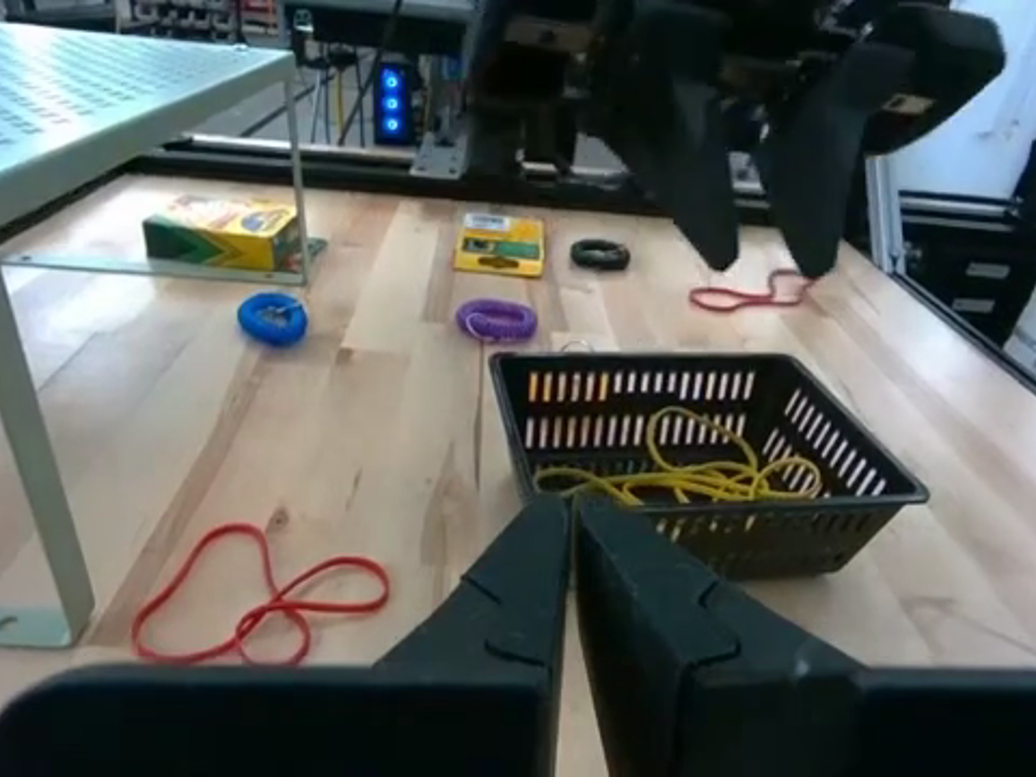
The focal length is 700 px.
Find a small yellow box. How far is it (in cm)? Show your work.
Location: (497, 249)
Edges: (458, 240), (541, 248)
Span in the image = sqrt((541 - 458)^2 + (248 - 240)^2) = 83 px
Actual span: about 7.1 cm
Depth = focal length * actual span / span in the image = 700 * 7.1 / 83 = 59.9 cm
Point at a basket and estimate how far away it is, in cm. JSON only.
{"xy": [579, 398], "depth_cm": 34.1}
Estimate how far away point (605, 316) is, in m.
0.510
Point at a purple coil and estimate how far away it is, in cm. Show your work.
Location: (493, 320)
Edges: (456, 319), (536, 319)
Span in the image = 536 - 456 = 80 px
Actual span: about 5.5 cm
Depth = focal length * actual span / span in the image = 700 * 5.5 / 80 = 48.1 cm
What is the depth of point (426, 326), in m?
0.470
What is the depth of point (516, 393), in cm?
33.2
